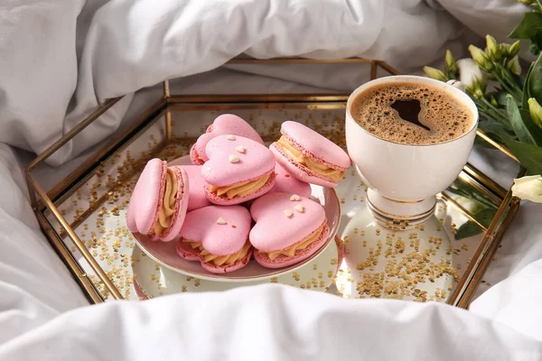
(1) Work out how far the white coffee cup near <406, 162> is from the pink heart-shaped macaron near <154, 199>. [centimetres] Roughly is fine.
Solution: 17
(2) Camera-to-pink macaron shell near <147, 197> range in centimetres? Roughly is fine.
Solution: 70
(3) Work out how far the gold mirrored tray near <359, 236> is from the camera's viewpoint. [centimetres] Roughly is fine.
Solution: 77
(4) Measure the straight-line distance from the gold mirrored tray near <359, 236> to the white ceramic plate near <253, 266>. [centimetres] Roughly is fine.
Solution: 10
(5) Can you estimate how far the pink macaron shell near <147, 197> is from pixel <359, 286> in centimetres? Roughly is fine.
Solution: 16
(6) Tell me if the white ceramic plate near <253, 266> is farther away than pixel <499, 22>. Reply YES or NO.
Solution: NO.
